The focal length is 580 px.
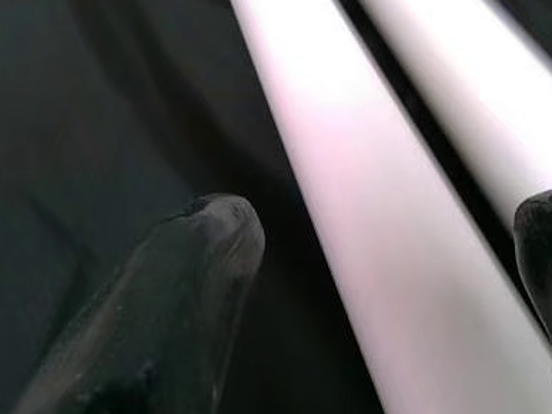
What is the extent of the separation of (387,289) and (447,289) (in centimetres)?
1.3

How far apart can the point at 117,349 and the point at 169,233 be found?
0.019m

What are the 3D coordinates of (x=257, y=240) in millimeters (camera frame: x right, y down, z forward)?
(-3, 5, 98)

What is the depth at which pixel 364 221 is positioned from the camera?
5.62 inches

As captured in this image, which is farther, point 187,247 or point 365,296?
point 365,296

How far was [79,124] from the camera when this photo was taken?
0.611 ft

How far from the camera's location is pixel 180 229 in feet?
0.260

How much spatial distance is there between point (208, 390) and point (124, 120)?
12.6cm

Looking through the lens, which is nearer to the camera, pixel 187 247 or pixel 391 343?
pixel 187 247

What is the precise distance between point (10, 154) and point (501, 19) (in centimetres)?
16.2

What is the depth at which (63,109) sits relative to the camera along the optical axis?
0.190m

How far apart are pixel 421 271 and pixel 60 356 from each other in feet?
0.282

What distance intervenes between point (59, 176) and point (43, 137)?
15 millimetres

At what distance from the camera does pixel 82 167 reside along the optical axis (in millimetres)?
180

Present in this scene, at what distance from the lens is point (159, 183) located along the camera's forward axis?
17.5 cm

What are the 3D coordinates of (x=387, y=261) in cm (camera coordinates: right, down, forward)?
(2.6, 1.3, 13.5)

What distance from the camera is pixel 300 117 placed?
164mm

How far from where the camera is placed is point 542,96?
0.151 m

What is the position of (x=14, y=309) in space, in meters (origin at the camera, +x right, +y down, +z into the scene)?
(-0.066, 0.025, 0.157)

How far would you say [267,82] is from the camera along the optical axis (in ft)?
0.580
